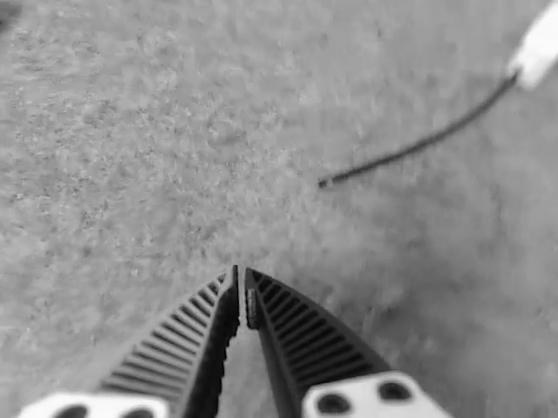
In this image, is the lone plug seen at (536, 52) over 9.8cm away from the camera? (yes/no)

yes

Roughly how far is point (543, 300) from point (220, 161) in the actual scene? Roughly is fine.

16cm

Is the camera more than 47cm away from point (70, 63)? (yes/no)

no

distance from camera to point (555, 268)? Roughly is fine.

18cm

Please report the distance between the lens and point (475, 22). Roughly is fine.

25cm

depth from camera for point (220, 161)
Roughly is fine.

20cm

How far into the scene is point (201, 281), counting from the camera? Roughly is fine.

17cm

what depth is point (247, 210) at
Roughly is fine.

19cm

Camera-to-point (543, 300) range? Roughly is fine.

17cm

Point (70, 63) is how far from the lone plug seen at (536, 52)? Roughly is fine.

25cm

